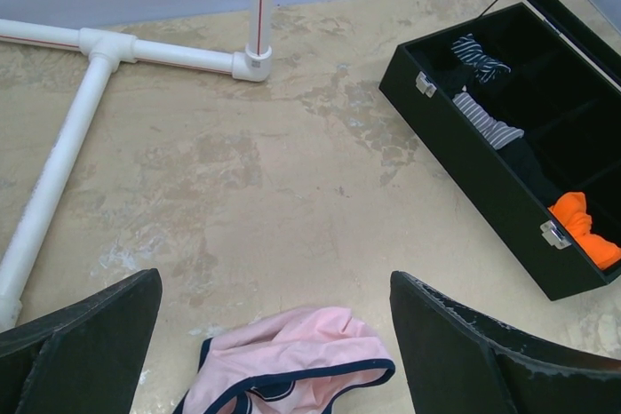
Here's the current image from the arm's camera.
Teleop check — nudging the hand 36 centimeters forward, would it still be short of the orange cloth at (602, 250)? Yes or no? No.
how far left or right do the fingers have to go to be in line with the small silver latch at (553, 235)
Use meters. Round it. 0.28 meters to the right.
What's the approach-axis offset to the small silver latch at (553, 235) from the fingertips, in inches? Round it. 7 inches.
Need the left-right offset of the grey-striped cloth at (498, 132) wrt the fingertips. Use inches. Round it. 10 inches to the right.
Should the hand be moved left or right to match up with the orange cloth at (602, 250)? Right.
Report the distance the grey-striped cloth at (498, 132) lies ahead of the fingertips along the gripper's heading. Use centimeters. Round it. 30 centimeters.
